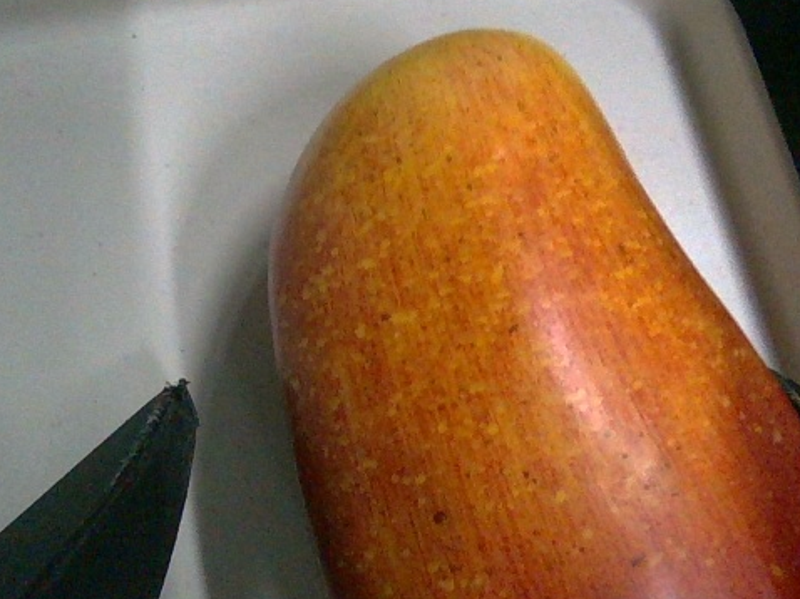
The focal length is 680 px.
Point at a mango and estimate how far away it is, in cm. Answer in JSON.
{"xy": [526, 380], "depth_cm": 6.3}
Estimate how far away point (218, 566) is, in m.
0.103
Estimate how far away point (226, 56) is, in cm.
12.9
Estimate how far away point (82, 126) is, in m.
0.124
